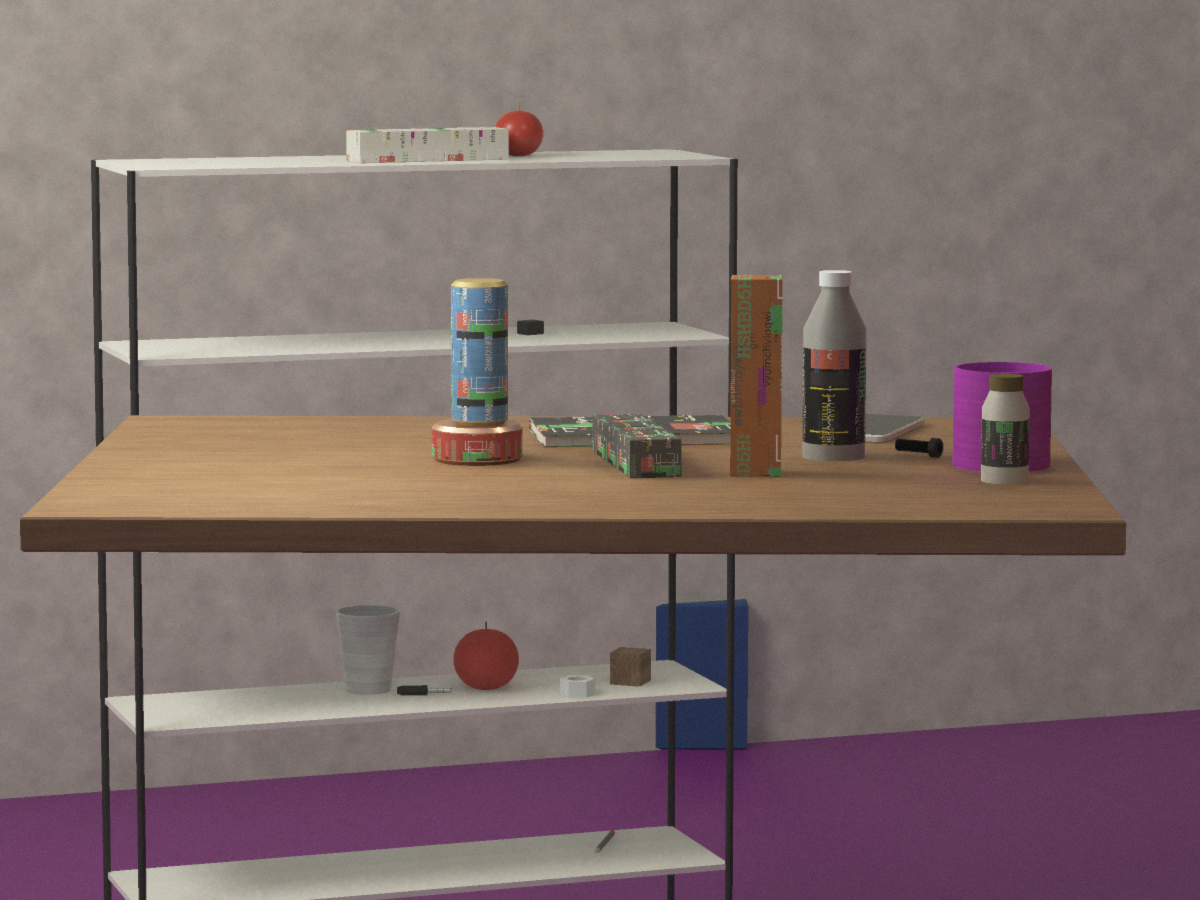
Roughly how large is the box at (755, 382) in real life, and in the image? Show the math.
True size ≈ 18.3 cm
Edges: (755, 476), (757, 275)
Apparent size = √((757 - 755)² + (476 - 275)²) = 201 px
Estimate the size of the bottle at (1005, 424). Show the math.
True size ≈ 9.8 cm
Edges: (1004, 483), (1006, 374)
Apparent size = √((1006 - 1004)² + (483 - 374)²) = 109 px
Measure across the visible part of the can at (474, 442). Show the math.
True size ≈ 8.4 cm
Edges: (432, 442), (522, 442)
Apparent size = 522 - 432 = 90 px
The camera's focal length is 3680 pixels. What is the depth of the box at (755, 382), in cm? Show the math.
Distance from the camera = focal length × true size / apparent size = 3680 × 18.3 / 201 = 335.0 cm
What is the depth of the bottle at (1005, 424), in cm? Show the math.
Distance from the camera = focal length × true size / apparent size = 3680 × 9.8 / 109 = 330.9 cm
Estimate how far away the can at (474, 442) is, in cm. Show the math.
Distance from the camera = focal length × true size / apparent size = 3680 × 8.4 / 90 = 343.5 cm
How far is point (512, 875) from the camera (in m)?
4.61
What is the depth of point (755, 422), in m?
3.34
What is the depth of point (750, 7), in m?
6.25
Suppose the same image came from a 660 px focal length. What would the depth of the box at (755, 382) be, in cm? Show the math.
Distance from the camera = focal length × true size / apparent size = 660 × 18.3 / 201 = 60.1 cm
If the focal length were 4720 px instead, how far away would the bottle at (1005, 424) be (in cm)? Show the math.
Distance from the camera = focal length × true size / apparent size = 4720 × 9.8 / 109 = 424.4 cm
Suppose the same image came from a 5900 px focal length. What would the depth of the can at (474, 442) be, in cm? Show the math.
Distance from the camera = focal length × true size / apparent size = 5900 × 8.4 / 90 = 550.7 cm
